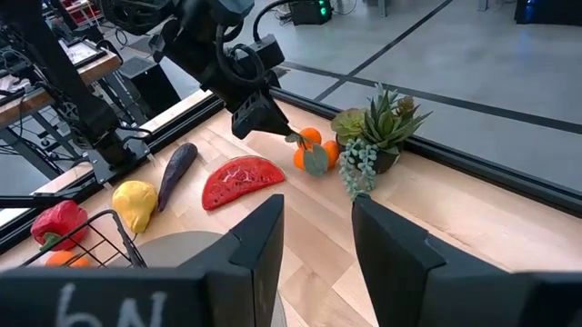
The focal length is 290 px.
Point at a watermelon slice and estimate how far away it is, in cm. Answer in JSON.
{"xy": [247, 173], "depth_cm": 51.4}
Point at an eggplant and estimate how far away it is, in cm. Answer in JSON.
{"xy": [185, 154], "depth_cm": 62.6}
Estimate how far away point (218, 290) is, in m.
0.041
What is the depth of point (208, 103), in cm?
80.6
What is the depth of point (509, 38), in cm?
225.8
